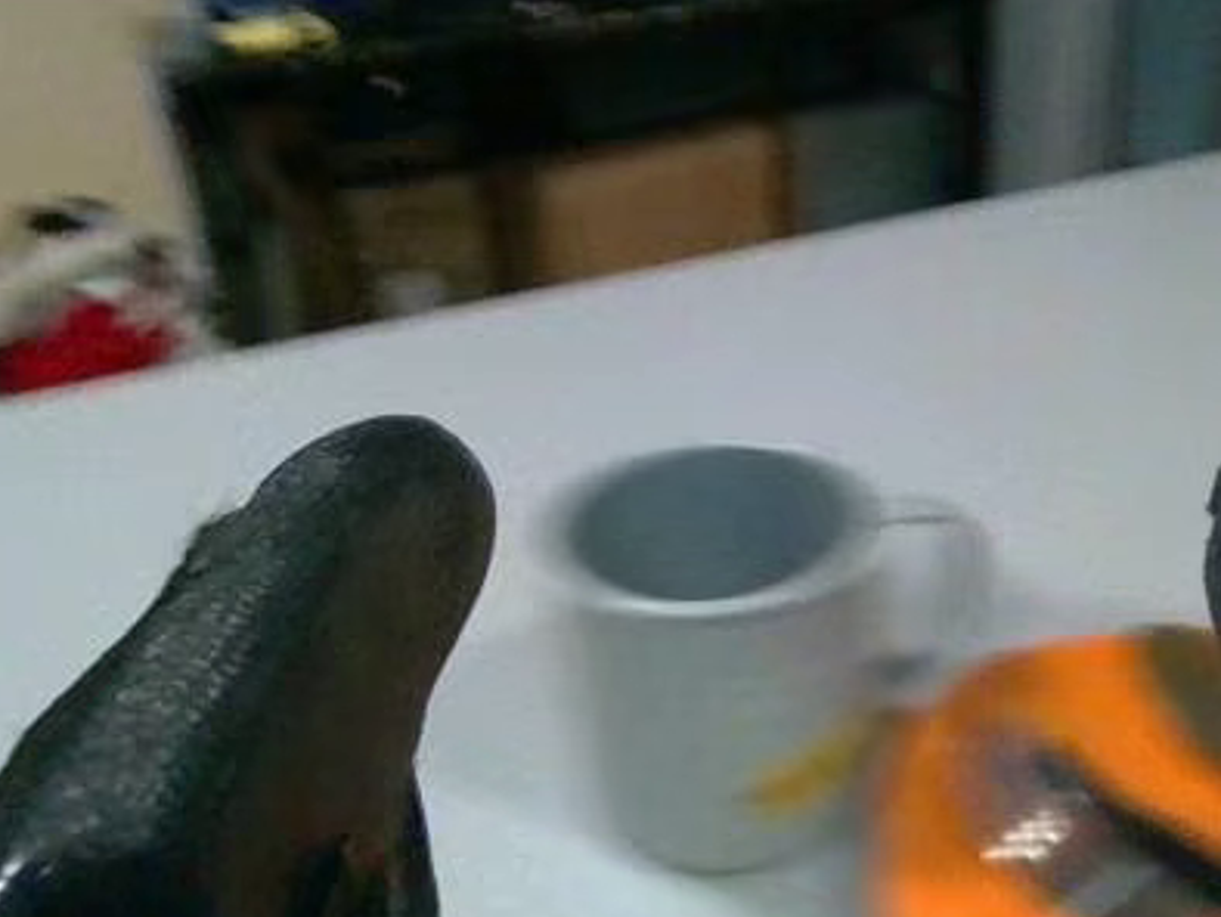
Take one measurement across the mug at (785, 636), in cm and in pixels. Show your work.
Physical span ≈ 10.1 cm
Edge pixels: (743, 447), (831, 837)
Apparent span = √((831 − 743)² + (837 − 447)²) = 400 px
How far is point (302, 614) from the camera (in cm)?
6.9
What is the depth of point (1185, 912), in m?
0.28
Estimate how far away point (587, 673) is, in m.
0.30
